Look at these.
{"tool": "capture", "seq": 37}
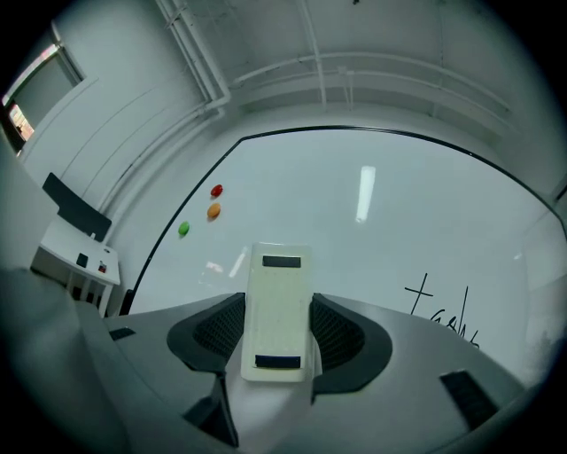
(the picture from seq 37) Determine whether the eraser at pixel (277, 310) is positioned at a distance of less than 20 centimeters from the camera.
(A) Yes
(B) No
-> A
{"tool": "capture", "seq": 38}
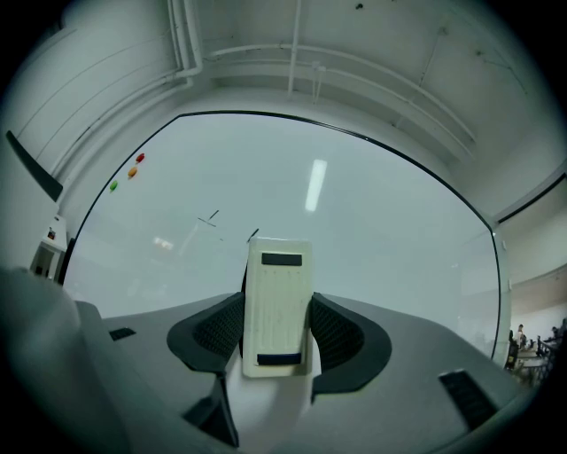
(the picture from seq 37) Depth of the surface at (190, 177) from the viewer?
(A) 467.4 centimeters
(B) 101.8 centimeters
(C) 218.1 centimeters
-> B
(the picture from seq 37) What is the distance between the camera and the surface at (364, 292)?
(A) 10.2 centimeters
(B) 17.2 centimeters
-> A
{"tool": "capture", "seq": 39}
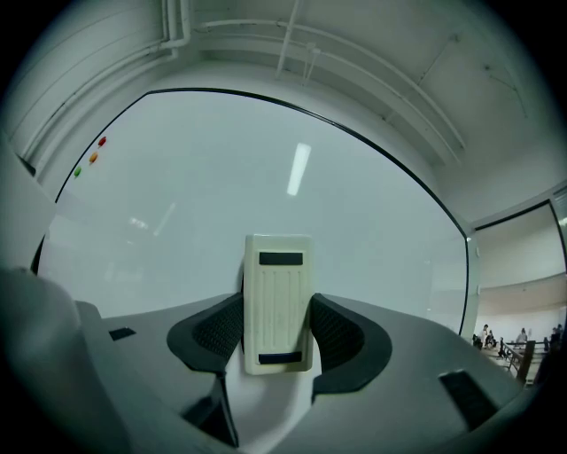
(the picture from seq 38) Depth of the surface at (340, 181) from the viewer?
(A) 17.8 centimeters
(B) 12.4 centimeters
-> A
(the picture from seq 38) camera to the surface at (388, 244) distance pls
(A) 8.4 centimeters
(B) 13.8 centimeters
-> B
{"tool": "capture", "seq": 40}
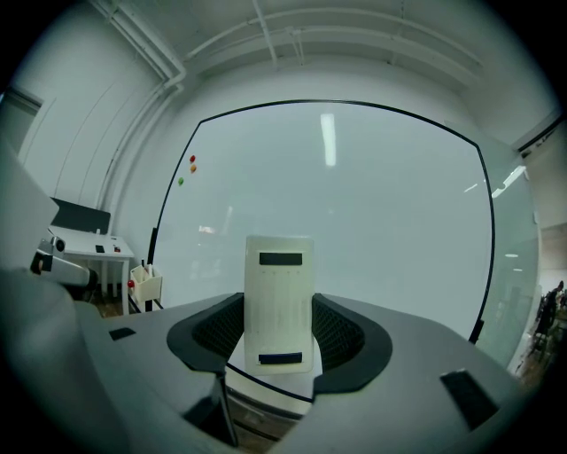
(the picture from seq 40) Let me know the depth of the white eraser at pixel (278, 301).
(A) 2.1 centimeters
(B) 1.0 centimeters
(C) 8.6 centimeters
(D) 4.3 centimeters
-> C
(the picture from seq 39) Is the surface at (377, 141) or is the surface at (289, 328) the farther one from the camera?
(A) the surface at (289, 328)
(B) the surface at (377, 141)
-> B
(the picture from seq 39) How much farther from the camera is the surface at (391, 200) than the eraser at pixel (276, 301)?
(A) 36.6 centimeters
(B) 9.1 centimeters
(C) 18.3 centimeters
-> B
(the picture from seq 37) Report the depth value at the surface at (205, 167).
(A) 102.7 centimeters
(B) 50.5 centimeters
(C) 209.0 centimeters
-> A
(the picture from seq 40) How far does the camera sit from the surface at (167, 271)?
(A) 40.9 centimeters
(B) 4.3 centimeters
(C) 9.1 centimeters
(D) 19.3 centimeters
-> A
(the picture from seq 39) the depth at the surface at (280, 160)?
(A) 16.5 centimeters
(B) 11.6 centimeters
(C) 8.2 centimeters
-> A
